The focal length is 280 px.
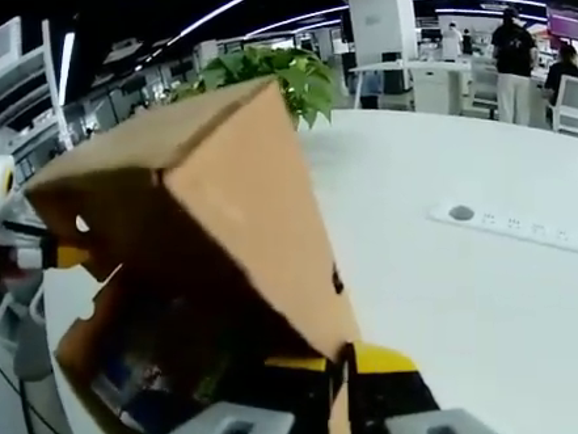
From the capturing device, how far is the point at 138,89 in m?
5.027

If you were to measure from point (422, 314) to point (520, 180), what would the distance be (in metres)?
0.371

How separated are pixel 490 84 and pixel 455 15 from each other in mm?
3910

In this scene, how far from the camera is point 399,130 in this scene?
0.720 m

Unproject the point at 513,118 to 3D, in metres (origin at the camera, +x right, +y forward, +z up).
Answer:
(2.055, 1.833, 0.945)

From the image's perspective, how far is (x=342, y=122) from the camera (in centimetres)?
88.6

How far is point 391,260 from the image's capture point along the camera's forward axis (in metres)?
0.325

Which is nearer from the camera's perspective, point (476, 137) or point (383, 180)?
point (383, 180)

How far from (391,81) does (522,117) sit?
2385mm

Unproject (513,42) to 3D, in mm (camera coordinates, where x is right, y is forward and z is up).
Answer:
(1855, 1433, 1556)

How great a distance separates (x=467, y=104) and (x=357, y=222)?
2.893m

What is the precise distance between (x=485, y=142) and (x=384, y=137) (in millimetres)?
276

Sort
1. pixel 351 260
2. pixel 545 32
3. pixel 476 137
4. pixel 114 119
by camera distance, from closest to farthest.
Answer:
pixel 351 260 → pixel 476 137 → pixel 545 32 → pixel 114 119

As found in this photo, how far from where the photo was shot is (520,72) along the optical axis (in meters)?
1.552

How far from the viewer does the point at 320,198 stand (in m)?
0.493

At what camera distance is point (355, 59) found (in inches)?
181.94

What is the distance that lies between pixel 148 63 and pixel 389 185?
659.2 cm

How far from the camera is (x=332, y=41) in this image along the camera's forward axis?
16.281 ft

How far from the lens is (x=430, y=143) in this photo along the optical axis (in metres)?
0.600

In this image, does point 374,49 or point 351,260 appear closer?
point 351,260

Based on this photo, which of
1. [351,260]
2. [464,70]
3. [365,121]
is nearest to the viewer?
[351,260]

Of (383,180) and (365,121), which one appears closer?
(383,180)

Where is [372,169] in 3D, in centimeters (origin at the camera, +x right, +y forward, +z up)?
(17.1, 54.3, 9.8)
